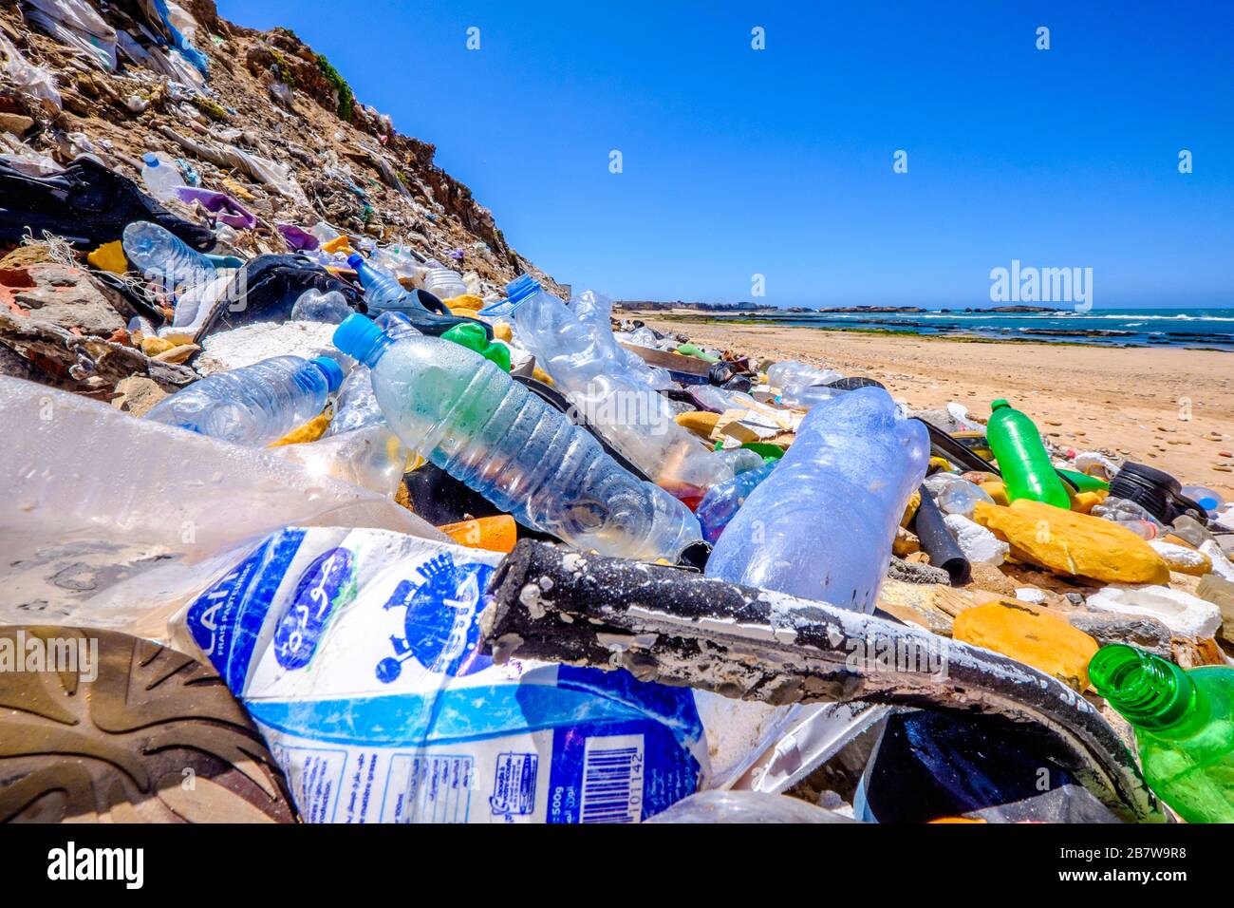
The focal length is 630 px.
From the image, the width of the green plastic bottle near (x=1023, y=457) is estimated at 6.1 cm.
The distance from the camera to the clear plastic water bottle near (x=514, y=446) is 50.5 cm.
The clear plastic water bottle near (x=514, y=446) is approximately 8.6 cm in width.
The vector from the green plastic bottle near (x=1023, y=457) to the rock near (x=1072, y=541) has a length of 24.5 cm.
